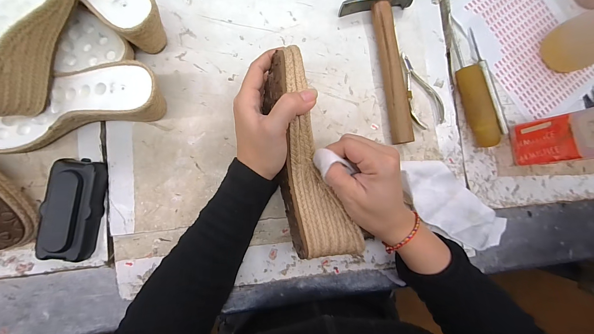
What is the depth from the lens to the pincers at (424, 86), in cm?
33.2
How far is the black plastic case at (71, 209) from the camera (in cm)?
27.9
